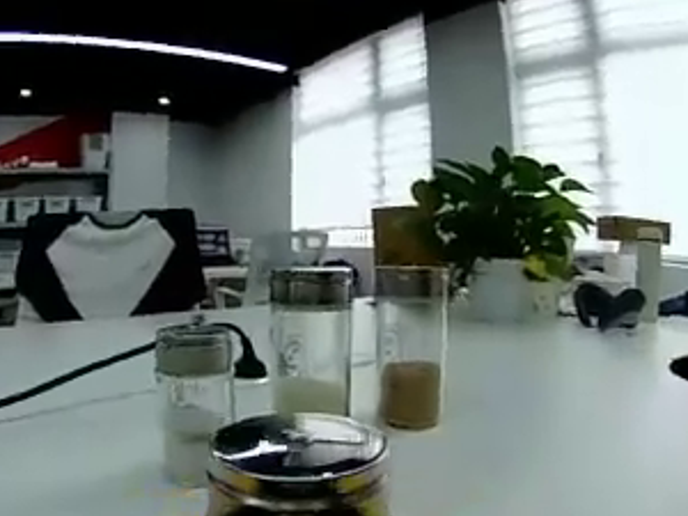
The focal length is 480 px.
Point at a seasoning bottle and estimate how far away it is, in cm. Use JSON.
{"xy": [407, 290], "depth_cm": 34.2}
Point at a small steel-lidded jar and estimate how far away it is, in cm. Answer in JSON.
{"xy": [193, 352], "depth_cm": 25.7}
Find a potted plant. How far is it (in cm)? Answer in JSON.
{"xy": [503, 221], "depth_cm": 89.5}
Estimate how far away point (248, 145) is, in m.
5.036
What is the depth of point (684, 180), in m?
1.686
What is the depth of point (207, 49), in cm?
342.2
